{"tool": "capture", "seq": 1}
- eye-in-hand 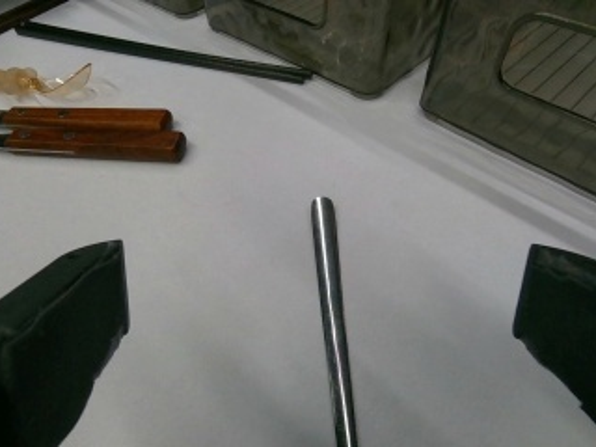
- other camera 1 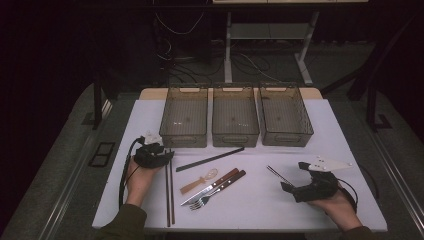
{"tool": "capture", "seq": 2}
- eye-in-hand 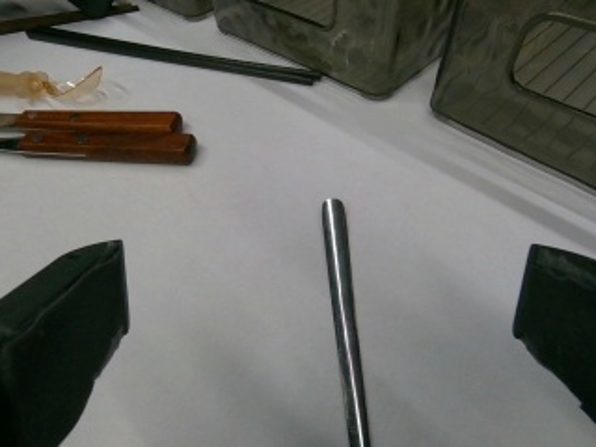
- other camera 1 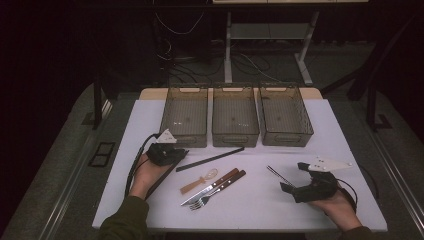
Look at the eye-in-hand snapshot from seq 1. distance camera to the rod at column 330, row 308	14.9 cm
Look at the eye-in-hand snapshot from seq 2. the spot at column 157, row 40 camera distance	28.6 cm
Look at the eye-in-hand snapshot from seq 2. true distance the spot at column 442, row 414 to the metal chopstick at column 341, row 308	4.6 cm
